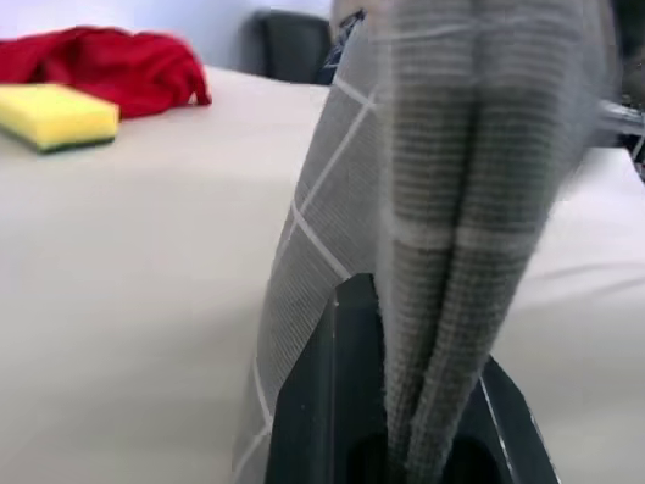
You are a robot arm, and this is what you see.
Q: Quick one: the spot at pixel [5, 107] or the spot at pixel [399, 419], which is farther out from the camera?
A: spot at pixel [5, 107]
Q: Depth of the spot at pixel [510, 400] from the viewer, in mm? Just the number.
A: 63
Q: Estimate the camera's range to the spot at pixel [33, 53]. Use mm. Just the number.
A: 514
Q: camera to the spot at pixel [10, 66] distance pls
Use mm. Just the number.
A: 519
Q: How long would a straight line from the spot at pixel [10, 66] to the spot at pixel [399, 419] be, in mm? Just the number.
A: 604
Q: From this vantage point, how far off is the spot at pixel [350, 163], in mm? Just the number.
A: 105
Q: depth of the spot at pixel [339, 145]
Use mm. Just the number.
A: 108
